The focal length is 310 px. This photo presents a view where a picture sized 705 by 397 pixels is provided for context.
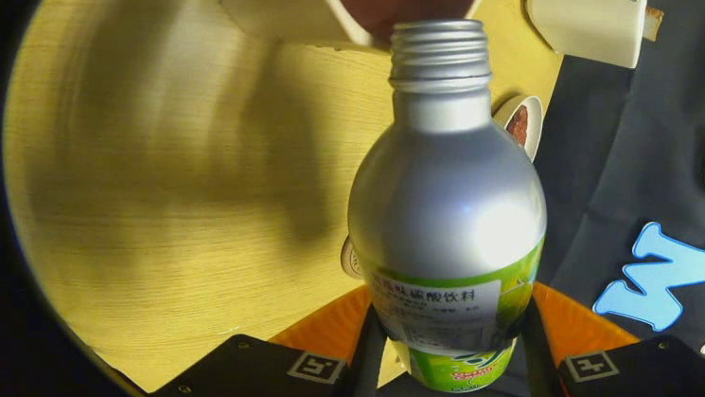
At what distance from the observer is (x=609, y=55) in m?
0.288

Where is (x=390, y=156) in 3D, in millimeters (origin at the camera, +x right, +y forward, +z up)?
(10, 83, 13)

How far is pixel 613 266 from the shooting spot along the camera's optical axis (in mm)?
514

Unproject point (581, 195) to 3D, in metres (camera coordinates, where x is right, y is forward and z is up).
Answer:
(0.494, 0.546, -0.006)

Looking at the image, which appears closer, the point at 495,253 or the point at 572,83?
the point at 495,253

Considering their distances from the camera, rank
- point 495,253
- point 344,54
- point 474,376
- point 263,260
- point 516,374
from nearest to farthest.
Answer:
1. point 495,253
2. point 474,376
3. point 344,54
4. point 263,260
5. point 516,374

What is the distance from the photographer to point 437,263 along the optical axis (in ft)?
0.255

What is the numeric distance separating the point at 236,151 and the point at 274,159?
1.25 inches

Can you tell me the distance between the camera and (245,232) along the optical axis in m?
0.231

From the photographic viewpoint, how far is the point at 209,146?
0.188 meters

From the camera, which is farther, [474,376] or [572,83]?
[572,83]

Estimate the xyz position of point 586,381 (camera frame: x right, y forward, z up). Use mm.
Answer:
(53, 51, -60)

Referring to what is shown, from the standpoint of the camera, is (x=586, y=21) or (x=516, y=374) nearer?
(x=586, y=21)

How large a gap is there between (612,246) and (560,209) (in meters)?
0.168

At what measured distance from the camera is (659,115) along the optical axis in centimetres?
38.0

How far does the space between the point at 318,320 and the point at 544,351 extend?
8.6 centimetres

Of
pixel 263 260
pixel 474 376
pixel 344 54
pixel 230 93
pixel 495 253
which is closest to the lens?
pixel 495 253

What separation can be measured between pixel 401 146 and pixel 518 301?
0.238ft

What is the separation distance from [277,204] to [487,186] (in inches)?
7.50

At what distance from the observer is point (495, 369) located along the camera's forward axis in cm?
12.4

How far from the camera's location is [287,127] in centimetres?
21.4

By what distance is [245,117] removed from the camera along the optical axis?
19.4 cm

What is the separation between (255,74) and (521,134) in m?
0.412
